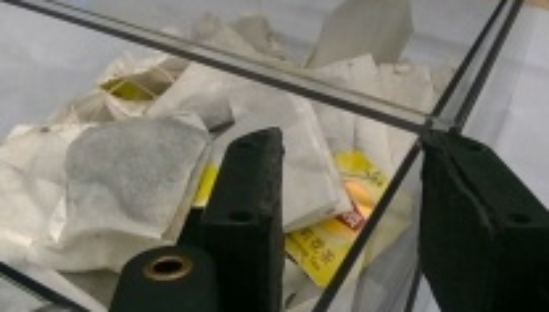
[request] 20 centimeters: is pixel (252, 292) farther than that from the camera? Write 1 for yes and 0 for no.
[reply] 0
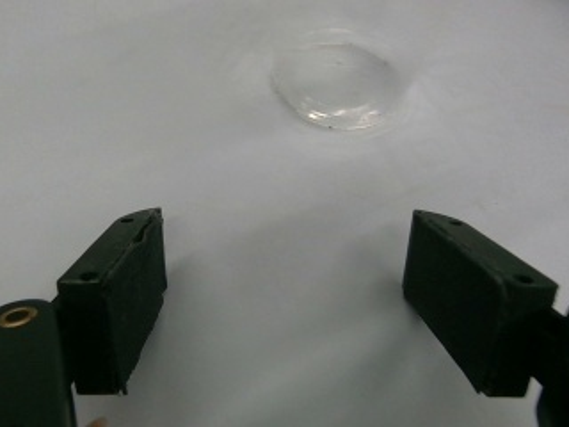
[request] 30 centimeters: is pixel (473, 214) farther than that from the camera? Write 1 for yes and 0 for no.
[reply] 0
